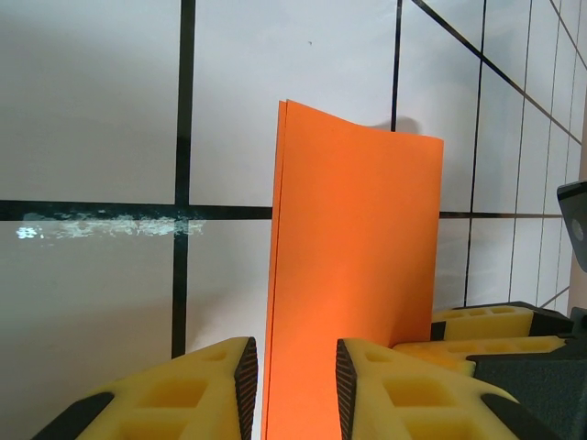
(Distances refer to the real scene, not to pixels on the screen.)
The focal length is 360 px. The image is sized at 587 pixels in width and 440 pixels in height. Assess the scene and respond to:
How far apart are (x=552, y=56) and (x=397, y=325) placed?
355 millimetres

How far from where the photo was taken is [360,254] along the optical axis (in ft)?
0.473

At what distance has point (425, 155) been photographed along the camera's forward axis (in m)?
0.161

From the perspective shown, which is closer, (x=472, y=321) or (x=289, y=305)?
(x=289, y=305)

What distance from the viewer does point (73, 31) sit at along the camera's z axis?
0.244 feet

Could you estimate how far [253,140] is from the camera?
0.109 metres

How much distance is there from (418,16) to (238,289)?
15.3cm

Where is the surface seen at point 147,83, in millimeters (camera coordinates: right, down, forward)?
(-34, -33, 86)

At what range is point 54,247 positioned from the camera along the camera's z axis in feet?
0.245

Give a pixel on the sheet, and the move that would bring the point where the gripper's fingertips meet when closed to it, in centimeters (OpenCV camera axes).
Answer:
(353,266), offset (2.3, -1.7, 4.9)

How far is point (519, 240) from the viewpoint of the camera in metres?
0.315

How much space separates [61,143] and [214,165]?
0.037 meters

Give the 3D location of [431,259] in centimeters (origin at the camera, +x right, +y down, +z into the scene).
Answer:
(6.5, 1.8, 16.8)

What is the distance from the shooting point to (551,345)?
129 millimetres

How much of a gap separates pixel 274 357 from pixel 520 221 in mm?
285

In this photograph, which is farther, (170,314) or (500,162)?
(500,162)

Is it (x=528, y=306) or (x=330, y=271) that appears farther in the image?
(x=528, y=306)

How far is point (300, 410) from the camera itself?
0.430 feet
